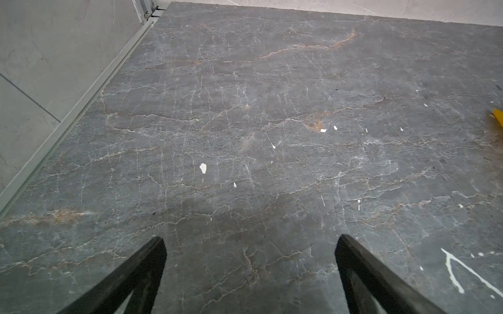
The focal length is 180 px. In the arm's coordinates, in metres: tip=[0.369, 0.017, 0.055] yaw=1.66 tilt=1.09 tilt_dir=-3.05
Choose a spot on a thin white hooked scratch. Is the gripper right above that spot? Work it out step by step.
Thin white hooked scratch: at (449, 256)
Spot straight below the gripper: (249, 258)
Offset right in the image ≈ 0.149 m
Offset up in the image ≈ 0.000 m
Image right, in the arm's axes = (cos(yaw), sin(yaw)) = (cos(1.66), sin(1.66)) = (-0.089, 0.996)
Image up, in the arm's axes = (-sin(yaw), cos(yaw)) = (-0.996, -0.089)
Move = offset right × image right + offset up × image up = 0.149 × (-0.089, 0.996) + 0.000 × (-0.996, -0.089) = (-0.013, 0.148) m
Goal = tip + move = (0.369, 0.017) + (-0.013, 0.148) = (0.356, 0.165) m
Length of the move = √((-0.013)² + 0.148²) = 0.149 m
Lined up (within 0.02 m)? 0.149 ≥ 0.02, so no
